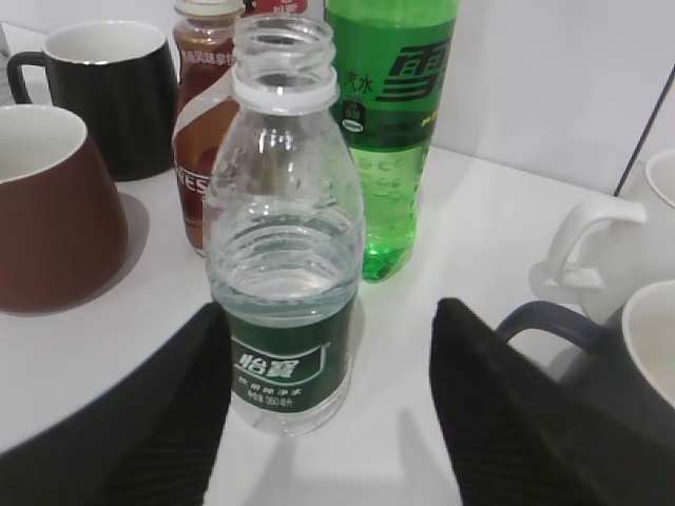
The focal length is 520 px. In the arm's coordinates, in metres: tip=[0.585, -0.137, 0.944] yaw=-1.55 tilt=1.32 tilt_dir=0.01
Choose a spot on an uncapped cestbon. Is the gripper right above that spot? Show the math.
Uncapped cestbon: pixel (284, 232)
Spot straight below the gripper: below the picture
Offset right in the picture ≈ -0.014 m
Offset up in the picture ≈ 0.043 m
Picture right, in the arm's axes = (cos(yaw), sin(yaw)) = (cos(-1.55), sin(-1.55)) = (0.021, -1.000)
Picture up, in the arm's axes = (-sin(yaw), cos(yaw)) = (1.000, 0.021)
Move = offset right * picture right + offset up * picture up = -0.014 * (0.021, -1.000) + 0.043 * (1.000, 0.021) = (0.043, 0.015) m
Goal = tip + move = (0.585, -0.137) + (0.043, 0.015) = (0.628, -0.122) m
Length of the move = sqrt(0.043^2 + 0.015^2) = 0.046 m
Lined up (within 0.02 m)? 0.046 >= 0.02, so no
